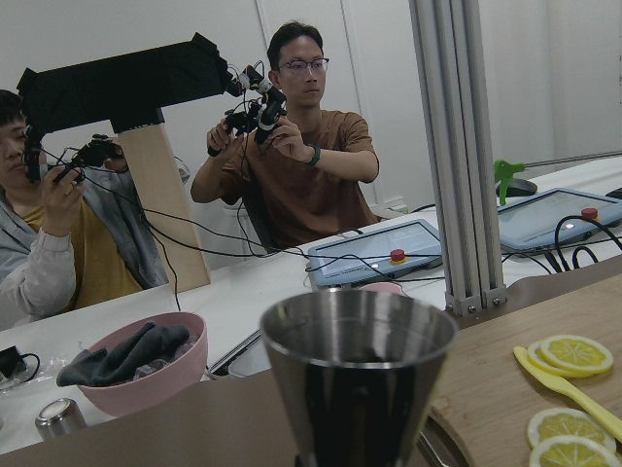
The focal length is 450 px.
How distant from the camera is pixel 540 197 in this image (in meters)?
1.128

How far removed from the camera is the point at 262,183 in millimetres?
1528

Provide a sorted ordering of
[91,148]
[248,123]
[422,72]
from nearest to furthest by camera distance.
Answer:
[422,72] < [91,148] < [248,123]

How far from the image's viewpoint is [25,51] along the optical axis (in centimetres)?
201.6

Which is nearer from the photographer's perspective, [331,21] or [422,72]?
[422,72]

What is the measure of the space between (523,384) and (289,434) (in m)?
0.250

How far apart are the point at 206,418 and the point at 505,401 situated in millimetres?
351

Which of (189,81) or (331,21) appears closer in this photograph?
(189,81)

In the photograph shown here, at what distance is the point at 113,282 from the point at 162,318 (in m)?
0.682

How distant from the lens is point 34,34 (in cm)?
200.5

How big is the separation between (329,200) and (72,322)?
0.841 meters

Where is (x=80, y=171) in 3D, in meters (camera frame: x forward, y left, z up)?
(1.076, 0.551, 0.153)

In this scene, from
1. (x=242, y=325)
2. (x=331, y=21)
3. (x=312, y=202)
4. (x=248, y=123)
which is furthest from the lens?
(x=331, y=21)

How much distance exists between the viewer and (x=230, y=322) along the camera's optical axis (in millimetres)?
984

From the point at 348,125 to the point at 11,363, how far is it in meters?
1.146

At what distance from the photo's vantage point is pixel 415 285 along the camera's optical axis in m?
0.896

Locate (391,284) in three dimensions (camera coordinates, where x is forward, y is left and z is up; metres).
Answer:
(0.906, -0.160, -0.097)

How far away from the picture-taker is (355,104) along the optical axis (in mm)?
2366

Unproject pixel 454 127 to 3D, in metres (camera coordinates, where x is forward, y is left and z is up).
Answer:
(0.480, -0.151, 0.115)

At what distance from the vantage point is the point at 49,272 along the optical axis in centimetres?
123.2

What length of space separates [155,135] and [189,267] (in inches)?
12.69

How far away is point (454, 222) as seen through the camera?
519 millimetres

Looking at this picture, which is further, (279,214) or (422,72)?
(279,214)
